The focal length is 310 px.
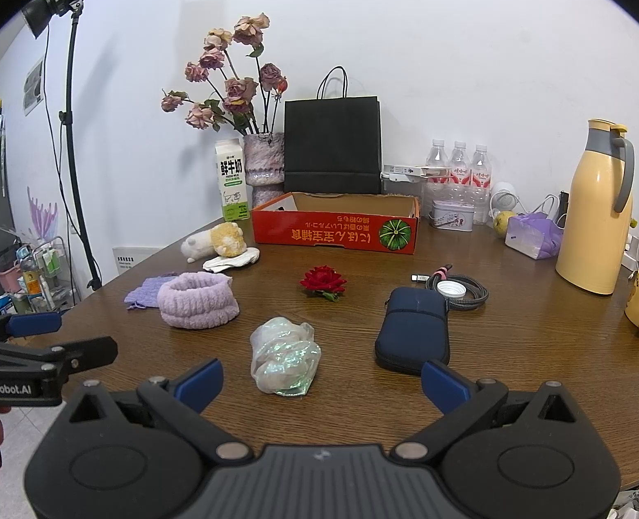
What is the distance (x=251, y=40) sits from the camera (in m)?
0.527

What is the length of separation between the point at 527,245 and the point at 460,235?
16.5 centimetres

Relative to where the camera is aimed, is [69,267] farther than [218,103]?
Yes

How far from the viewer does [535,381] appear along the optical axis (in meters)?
0.229

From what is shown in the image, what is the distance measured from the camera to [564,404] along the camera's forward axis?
5.8 centimetres

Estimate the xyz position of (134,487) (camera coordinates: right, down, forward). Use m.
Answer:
(-0.034, 0.039, 0.035)

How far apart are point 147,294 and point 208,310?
16.2 centimetres

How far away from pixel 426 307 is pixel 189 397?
0.277 m

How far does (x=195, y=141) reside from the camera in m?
0.951

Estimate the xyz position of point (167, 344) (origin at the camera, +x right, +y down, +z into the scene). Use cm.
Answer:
(-17.7, 9.5, 31.2)

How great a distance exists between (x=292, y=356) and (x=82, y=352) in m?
0.156

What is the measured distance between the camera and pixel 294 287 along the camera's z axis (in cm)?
43.4

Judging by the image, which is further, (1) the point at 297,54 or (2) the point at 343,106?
(1) the point at 297,54

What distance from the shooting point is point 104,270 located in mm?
1325

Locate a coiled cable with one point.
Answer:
(478,294)

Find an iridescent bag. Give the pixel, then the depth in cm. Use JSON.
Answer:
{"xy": [283, 351], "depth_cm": 23.4}

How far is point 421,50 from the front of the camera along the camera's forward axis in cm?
67.1

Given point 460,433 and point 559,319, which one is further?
point 559,319

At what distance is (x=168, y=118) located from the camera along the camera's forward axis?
0.941m

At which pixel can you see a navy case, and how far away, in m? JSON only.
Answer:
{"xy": [412, 336], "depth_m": 0.274}
